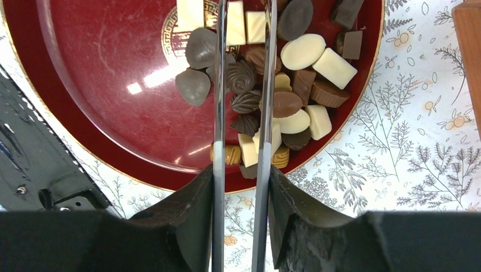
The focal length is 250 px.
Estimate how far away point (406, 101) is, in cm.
25.0
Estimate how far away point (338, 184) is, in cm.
29.1
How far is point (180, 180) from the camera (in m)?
0.269
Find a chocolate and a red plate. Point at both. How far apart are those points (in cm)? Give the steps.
Chocolate: pixel (296, 16), depth: about 19.6 cm
Red plate: pixel (112, 42), depth: about 22.0 cm
Offset across the image: about 16.1 cm
Depth offset = 22.0 - 19.6 = 2.4 cm
Distance = sqrt(offset across the image^2 + depth offset^2) = sqrt(16.1^2 + 2.4^2) = 16.3 cm
